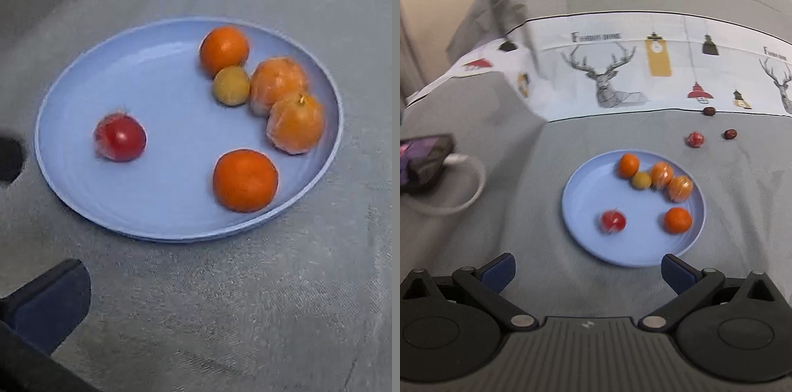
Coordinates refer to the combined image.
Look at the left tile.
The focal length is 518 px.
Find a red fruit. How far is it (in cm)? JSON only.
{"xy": [119, 136], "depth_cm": 31.0}
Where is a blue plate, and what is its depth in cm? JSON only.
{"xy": [68, 125], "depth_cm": 33.4}
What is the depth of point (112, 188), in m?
0.306
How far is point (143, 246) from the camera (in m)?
0.281
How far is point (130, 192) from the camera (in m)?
0.304
